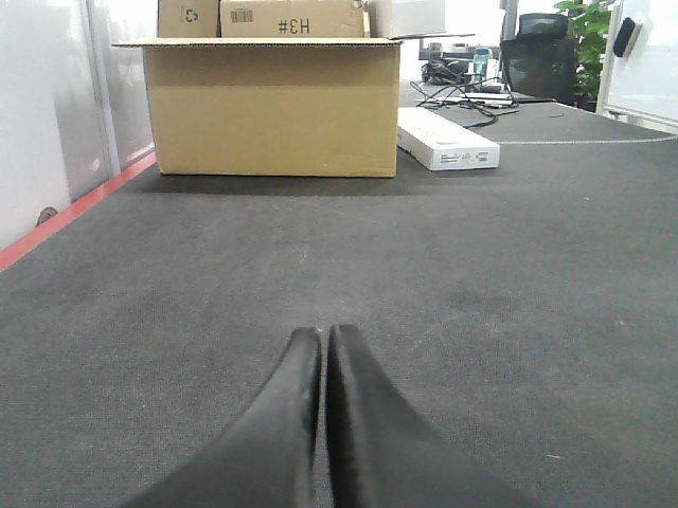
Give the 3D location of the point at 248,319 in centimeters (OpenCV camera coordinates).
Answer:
(-7.6, 8.3, 49.2)

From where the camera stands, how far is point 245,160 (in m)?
0.975

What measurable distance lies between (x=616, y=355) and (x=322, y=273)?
0.292 meters

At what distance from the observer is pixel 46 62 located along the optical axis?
2.697 feet

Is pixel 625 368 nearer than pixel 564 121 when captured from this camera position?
Yes

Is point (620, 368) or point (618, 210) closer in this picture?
point (620, 368)

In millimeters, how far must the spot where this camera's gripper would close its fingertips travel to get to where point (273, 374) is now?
28

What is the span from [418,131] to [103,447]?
96.7 cm

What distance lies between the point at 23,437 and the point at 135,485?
0.317 ft

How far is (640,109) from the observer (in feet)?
5.067

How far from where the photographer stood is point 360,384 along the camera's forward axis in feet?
0.293

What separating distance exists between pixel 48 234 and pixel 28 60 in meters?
0.270

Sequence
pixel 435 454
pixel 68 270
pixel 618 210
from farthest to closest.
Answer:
pixel 618 210
pixel 68 270
pixel 435 454

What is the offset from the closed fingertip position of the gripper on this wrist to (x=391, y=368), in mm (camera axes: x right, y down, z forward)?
(49, 79, 297)

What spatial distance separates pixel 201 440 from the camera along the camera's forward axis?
345 mm

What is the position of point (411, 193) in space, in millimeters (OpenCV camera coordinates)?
(138, -64, 881)

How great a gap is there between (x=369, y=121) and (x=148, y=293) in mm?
539

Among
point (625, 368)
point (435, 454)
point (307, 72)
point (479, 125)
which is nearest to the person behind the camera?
point (435, 454)

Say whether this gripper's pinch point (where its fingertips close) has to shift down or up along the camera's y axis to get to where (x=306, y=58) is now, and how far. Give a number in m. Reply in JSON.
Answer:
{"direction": "up", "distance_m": 0.325}

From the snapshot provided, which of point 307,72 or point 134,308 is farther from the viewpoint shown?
point 307,72

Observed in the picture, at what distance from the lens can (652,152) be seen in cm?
115.9

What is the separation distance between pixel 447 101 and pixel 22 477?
6.364ft

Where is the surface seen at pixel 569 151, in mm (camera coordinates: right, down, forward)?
(535, -178, 1180)

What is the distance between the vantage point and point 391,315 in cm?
49.7

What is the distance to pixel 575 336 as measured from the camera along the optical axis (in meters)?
0.461

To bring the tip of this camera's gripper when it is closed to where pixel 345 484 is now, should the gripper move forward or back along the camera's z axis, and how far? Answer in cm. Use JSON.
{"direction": "back", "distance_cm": 4.2}

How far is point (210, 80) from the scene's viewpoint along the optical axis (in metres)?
0.922
